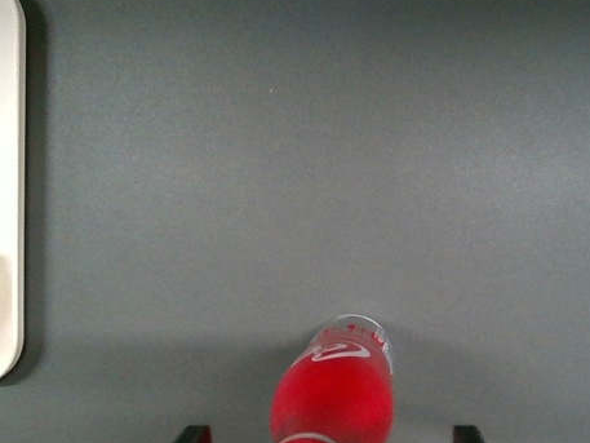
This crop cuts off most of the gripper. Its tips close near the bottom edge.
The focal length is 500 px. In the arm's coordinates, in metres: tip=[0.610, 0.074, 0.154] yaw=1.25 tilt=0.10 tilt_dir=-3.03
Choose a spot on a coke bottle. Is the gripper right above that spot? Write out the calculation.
Coke bottle: pixel (325, 438)
Going straight down, the gripper lands at: (325, 441)
Offset right in the picture ~ 0.001 m
Offset up in the picture ~ 0.006 m
Picture right, in the arm's axes = (cos(yaw), sin(yaw)) = (cos(1.25), sin(1.25)) = (0.315, 0.949)
Picture up, in the arm's axes = (-sin(yaw), cos(yaw)) = (-0.949, 0.315)
Move = offset right * picture right + offset up * picture up = 0.001 * (0.315, 0.949) + 0.006 * (-0.949, 0.315) = (-0.005, 0.003) m
Goal = tip + move = (0.610, 0.074) + (-0.005, 0.003) = (0.605, 0.077) m
Distance to move = sqrt((-0.005)**2 + 0.003**2) = 0.006 m
Lined up (within 0.02 m)? 0.006 < 0.02, so yes
